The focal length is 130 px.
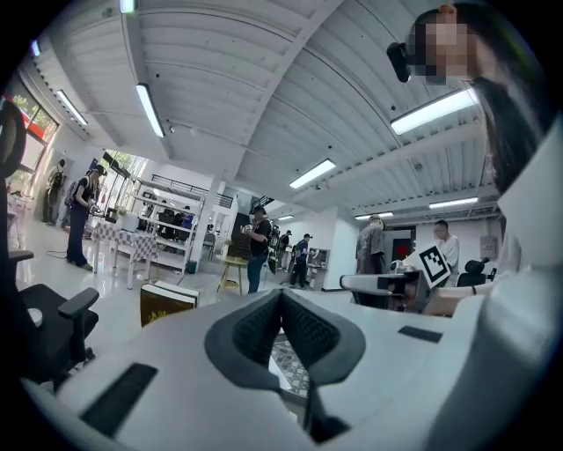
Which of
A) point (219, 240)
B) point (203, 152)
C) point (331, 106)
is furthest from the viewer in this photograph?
point (219, 240)

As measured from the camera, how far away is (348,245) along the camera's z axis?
427.3 cm

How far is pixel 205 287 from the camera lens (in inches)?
88.69

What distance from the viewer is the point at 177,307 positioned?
0.833 ft

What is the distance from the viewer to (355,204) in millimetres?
3973

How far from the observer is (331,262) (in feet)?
12.767

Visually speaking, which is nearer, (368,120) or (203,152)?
(368,120)

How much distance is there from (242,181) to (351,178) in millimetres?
2897

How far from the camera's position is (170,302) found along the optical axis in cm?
24.9

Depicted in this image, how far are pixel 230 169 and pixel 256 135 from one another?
61.28 inches

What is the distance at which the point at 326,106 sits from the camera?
133.7cm

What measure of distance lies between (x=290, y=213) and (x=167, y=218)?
4.227 meters

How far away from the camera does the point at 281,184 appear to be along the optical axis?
377.1 centimetres

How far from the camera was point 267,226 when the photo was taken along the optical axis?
2.075 m

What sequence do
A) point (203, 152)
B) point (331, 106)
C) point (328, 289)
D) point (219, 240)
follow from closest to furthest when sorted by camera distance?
point (331, 106)
point (203, 152)
point (328, 289)
point (219, 240)

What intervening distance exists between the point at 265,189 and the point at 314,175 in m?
2.090

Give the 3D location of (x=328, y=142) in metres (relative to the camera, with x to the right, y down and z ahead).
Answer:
(0.805, -1.382, 1.949)

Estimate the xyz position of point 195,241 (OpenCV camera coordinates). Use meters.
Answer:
(-2.161, 0.442, 3.033)

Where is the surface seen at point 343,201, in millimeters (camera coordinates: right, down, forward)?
(1998, -739, 3949)

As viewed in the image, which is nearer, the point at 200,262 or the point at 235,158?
the point at 235,158

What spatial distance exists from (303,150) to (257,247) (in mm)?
1937

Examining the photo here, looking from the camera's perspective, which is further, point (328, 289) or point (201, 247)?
point (328, 289)

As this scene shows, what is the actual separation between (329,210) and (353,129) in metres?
3.021
